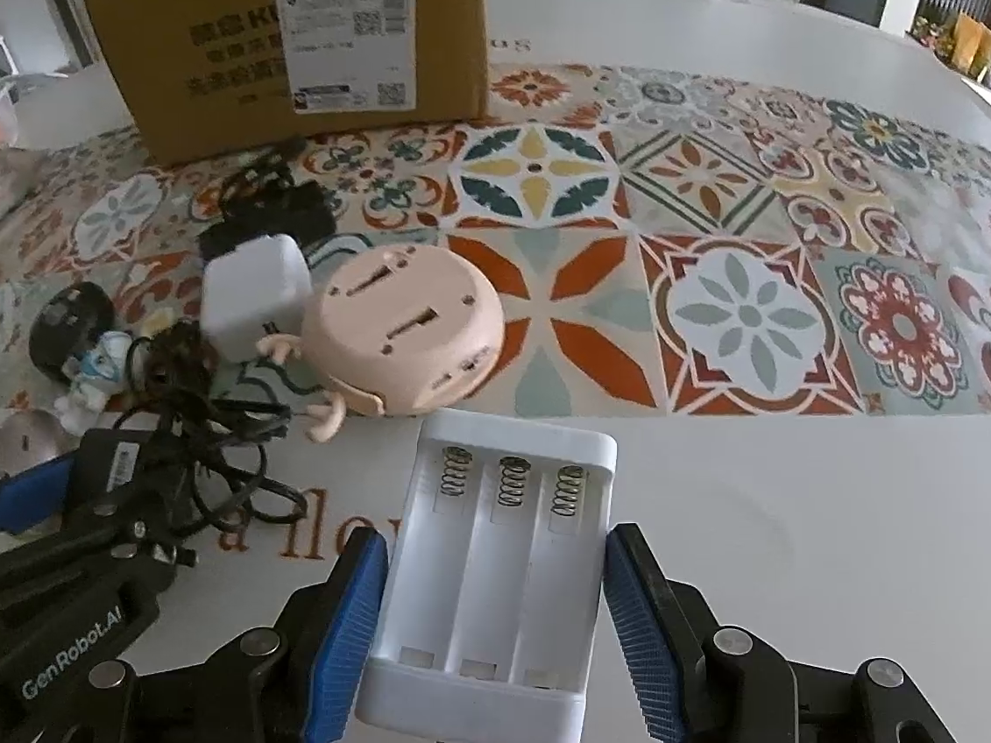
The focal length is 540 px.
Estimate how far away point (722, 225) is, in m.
0.243
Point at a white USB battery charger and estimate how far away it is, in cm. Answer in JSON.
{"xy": [484, 640], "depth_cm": 10.2}
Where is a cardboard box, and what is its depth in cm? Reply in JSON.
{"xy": [366, 24], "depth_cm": 22.9}
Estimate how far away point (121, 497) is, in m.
0.129
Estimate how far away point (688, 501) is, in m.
0.175
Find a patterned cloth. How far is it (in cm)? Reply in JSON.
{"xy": [683, 245], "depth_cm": 23.5}
